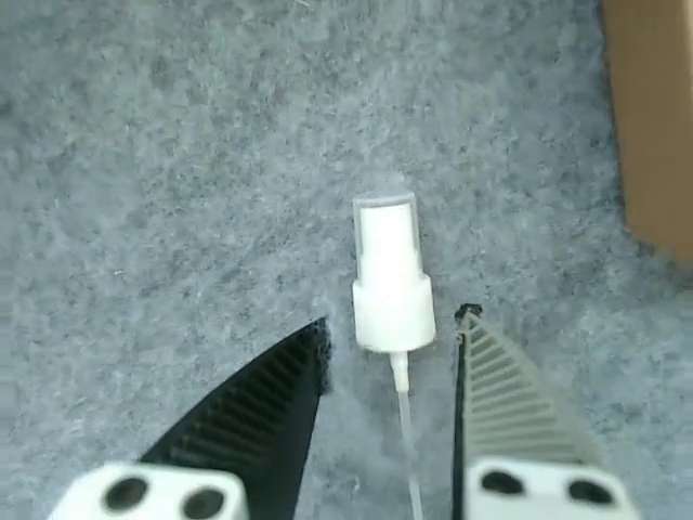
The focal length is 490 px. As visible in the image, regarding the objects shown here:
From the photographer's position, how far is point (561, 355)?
0.489 ft

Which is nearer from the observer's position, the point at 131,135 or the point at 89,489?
the point at 89,489

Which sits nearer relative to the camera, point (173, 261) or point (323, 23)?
point (323, 23)

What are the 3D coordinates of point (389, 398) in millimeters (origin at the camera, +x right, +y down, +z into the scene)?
(14, 46, 160)

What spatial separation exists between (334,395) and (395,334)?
0.04 m

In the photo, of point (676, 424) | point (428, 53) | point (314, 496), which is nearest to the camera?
point (428, 53)

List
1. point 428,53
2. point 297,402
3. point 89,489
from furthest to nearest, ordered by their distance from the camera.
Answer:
point 428,53
point 297,402
point 89,489

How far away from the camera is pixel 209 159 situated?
0.14 metres

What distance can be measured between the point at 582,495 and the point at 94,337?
0.498 ft

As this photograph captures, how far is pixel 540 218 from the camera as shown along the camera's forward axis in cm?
13.8

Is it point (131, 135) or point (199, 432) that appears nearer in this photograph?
point (199, 432)

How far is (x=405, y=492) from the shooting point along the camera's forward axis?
170mm

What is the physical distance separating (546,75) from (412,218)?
0.05m

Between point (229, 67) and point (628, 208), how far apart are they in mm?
114

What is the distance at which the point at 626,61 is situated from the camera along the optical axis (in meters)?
0.11

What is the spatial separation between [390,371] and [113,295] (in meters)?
0.09

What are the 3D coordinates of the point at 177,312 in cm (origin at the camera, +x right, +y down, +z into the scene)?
(-5.5, 1.7, 15.9)

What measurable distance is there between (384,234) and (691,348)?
3.85 inches

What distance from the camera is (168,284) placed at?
0.16 meters

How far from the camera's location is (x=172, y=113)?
14.1 cm

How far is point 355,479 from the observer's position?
0.17 meters

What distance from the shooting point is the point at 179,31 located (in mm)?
135

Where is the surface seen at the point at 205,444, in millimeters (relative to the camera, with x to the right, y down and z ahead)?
(-25, 33, 88)
